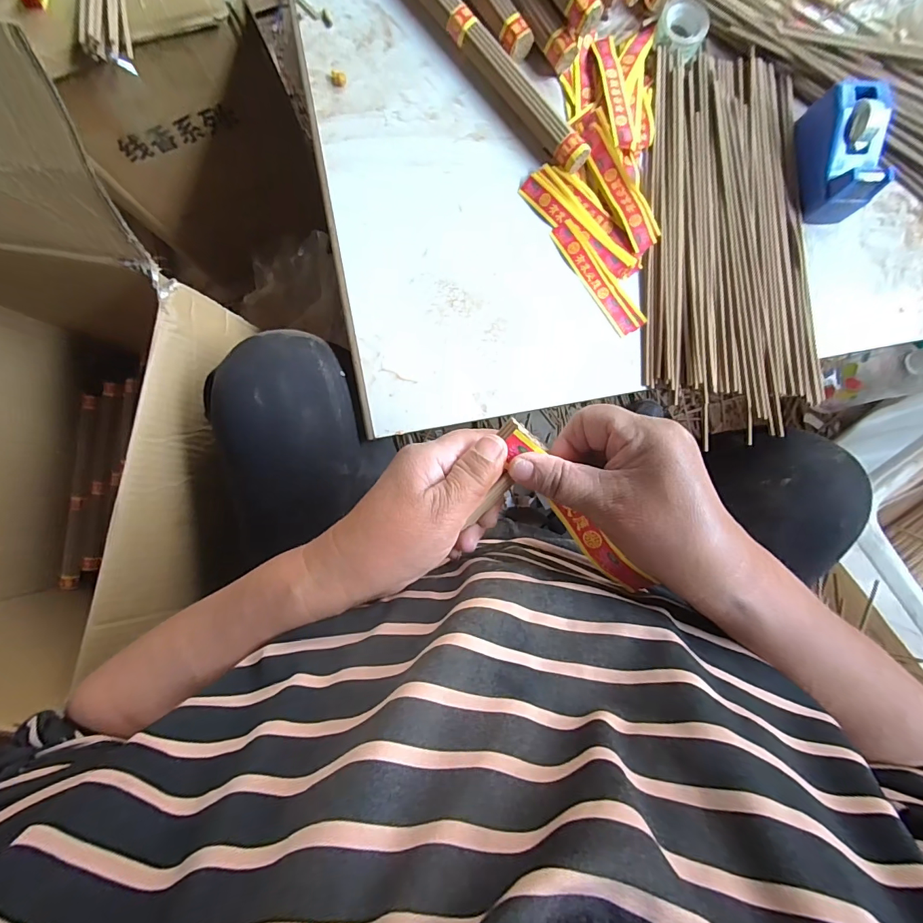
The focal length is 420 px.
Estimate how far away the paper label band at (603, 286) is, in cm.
39.2
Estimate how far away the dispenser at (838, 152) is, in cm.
38.7
